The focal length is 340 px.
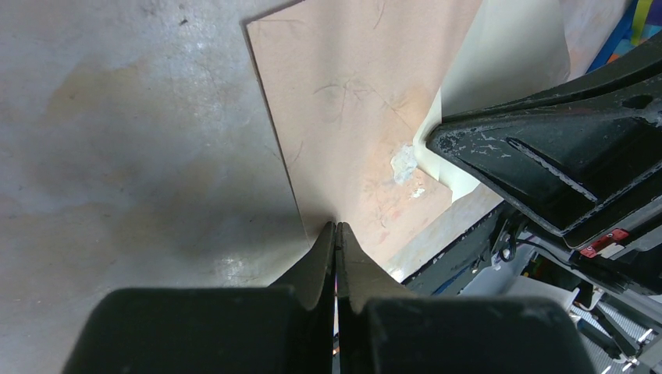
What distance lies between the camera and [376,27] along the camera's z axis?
111 mm

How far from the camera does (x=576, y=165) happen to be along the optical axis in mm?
158

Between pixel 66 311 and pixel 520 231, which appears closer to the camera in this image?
pixel 66 311

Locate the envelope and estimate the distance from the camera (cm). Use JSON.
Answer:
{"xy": [351, 117], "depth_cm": 12.4}

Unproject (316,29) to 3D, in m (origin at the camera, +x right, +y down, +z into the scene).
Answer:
(-0.006, -0.045, 0.096)

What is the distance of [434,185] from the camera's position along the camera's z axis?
0.200m

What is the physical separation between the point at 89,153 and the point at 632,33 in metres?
0.452

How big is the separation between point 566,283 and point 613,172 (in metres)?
0.754

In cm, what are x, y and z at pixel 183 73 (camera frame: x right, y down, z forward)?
(-3.6, -2.6, 7.8)

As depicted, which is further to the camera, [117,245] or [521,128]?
[521,128]

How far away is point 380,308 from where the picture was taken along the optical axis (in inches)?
1.35

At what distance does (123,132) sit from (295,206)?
0.065 metres

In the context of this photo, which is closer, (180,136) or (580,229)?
(180,136)

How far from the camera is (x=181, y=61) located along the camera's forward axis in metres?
0.076

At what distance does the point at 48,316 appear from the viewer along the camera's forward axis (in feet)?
0.274

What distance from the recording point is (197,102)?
83 millimetres

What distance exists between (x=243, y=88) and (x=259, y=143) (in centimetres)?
1.8

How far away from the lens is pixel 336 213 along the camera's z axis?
5.86 inches
